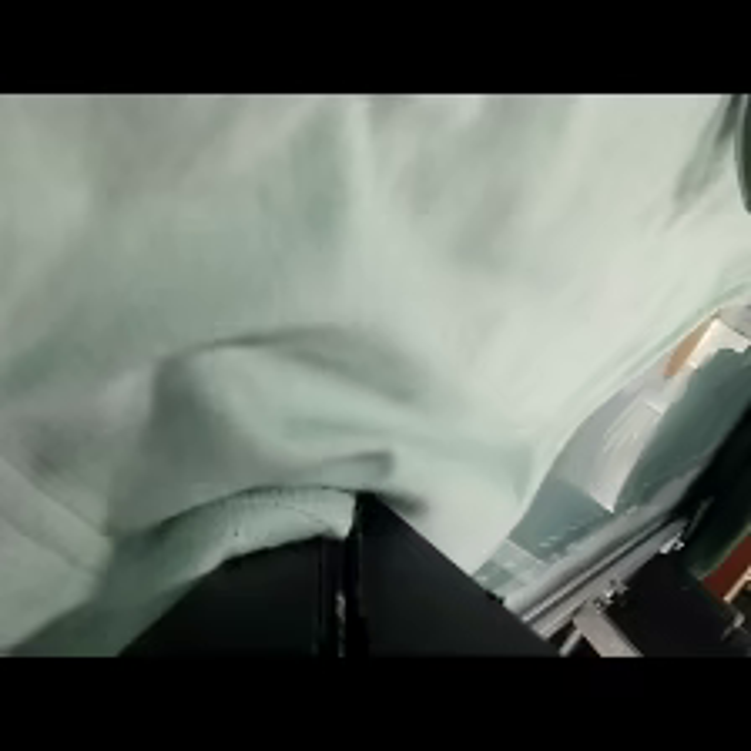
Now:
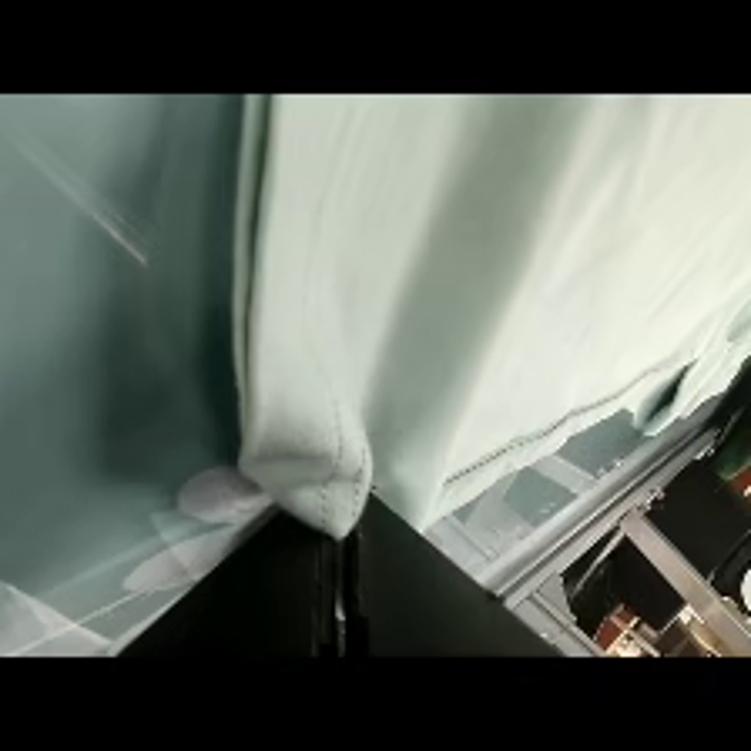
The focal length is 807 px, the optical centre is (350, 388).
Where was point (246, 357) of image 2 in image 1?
out of view
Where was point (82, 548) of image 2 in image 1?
out of view
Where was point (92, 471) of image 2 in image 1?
out of view
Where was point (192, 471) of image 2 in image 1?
out of view
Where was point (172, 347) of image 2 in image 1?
out of view
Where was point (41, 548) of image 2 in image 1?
out of view
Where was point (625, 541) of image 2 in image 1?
[581, 640]
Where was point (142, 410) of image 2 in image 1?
out of view
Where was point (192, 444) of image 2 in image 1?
out of view
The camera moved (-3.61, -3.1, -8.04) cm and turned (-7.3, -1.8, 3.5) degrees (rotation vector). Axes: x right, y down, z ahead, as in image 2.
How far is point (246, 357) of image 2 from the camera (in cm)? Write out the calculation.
Match in image 1: out of view, so can't triangulate
Estimated depth: about 13.3 cm
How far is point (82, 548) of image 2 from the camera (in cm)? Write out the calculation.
Match in image 1: out of view, so can't triangulate
Estimated depth: about 13.5 cm
